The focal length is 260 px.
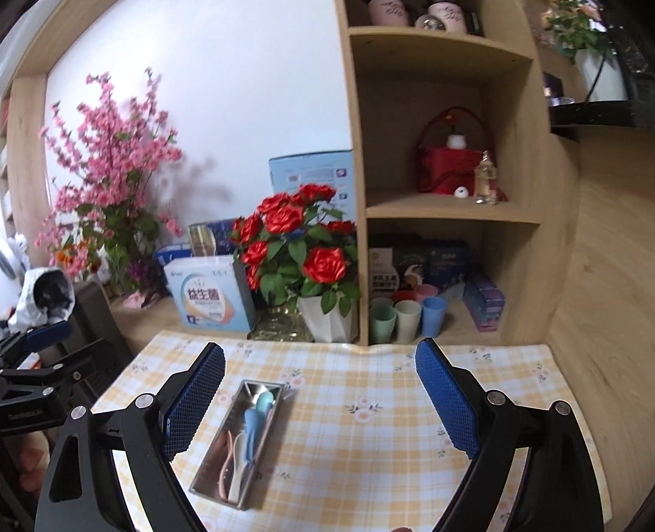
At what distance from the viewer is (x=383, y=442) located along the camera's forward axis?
39.4cm

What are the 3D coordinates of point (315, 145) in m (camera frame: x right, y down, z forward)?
(-0.039, -0.401, 0.818)

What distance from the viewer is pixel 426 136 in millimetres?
680

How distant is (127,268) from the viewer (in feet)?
3.102

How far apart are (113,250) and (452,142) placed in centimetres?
137.8

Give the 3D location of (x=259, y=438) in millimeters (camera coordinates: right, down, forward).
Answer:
(-121, 314, 396)

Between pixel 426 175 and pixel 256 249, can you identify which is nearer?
pixel 256 249

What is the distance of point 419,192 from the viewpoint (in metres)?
0.682

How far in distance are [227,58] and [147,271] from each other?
95.3 cm

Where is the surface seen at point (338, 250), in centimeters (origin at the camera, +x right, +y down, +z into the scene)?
(2.2, -3.0, 51.9)

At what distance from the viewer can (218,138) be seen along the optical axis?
84.5 cm

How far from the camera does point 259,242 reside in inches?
20.54

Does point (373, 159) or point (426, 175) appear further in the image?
point (373, 159)

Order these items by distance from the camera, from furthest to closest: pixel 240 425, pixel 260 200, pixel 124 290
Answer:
pixel 124 290 > pixel 260 200 > pixel 240 425

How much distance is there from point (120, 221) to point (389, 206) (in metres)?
1.023

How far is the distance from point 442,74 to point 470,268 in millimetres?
627

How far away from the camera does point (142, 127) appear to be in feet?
2.652

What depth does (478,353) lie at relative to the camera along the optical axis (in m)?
0.574

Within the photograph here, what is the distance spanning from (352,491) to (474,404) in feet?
1.307

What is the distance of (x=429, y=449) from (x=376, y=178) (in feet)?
2.447

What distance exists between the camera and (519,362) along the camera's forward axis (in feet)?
1.670

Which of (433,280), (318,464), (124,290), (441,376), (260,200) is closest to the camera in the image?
(441,376)

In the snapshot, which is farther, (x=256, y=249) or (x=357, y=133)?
(x=256, y=249)
